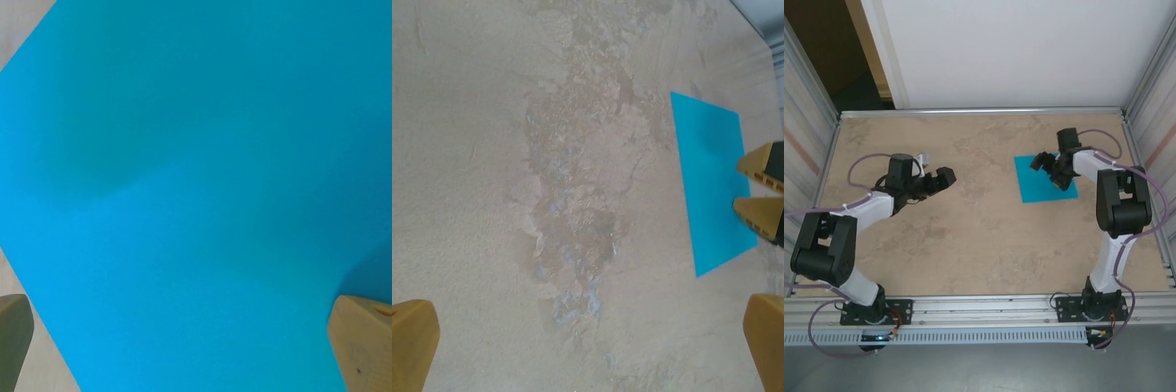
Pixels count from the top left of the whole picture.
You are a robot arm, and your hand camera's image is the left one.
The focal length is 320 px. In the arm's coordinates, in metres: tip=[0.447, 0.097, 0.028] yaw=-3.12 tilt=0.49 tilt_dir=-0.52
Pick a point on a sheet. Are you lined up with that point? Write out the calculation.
Sheet: pixel (206, 188)
Going straight down, the gripper lands at: (204, 282)
Gap right in the picture ≈ 0.000 m
Gap up in the picture ≈ 0.033 m
Picture right, in the arm's axes = (cos(yaw), sin(yaw)) = (cos(-3.12), sin(-3.12)) = (-1.000, -0.022)
Picture up, in the arm's axes = (-sin(yaw), cos(yaw)) = (0.022, -1.000)
Move = gap right × picture right + gap up × picture up = 0.000 × (-1.000, -0.022) + 0.033 × (0.022, -1.000) = (0.001, -0.033) m
New position = tip + move = (0.447, 0.097) + (0.001, -0.033) = (0.448, 0.064) m
Distance to move = √(0.001² + (-0.033)²) = 0.033 m
Lined up (within 0.02 m)? 0.033 ≥ 0.02, so no
